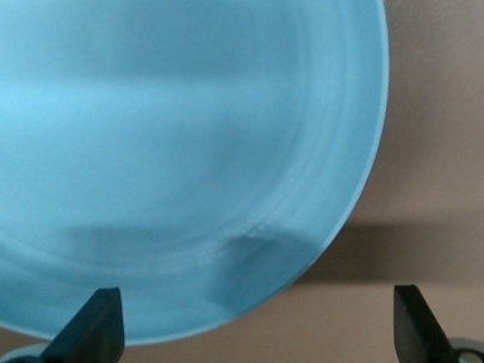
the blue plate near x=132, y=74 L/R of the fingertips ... left
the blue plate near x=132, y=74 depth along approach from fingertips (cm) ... 0.6
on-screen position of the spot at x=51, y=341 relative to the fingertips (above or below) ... below
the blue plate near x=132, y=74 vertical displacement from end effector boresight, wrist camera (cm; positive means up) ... +7.7
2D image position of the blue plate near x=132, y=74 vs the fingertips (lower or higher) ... higher
